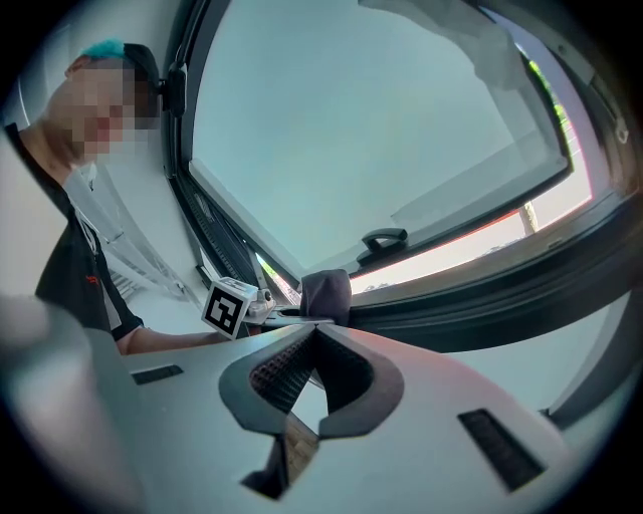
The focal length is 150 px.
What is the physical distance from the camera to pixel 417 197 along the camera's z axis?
23.7cm

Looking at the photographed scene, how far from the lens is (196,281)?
2188 millimetres

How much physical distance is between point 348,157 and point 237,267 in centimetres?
49.6

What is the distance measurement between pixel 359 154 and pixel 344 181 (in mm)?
63

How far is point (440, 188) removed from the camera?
20.6cm

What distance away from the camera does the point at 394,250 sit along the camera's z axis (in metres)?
0.287

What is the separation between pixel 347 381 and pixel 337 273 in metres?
0.180

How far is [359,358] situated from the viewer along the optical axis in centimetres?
6.8

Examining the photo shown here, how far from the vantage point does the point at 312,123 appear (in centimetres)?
24.4

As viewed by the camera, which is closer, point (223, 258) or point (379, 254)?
point (379, 254)

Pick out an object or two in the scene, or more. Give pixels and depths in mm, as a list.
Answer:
- cloth (327, 293): 235 mm

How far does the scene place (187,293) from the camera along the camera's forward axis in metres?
2.755

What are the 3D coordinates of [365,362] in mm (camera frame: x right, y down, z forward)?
(22, 54, 64)

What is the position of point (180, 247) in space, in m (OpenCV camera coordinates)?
(-1.312, -0.062, 1.123)

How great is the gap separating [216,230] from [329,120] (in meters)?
0.525

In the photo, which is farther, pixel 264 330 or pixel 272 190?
pixel 272 190

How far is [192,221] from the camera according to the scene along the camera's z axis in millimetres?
477

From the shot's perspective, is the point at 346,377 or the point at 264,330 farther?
the point at 264,330
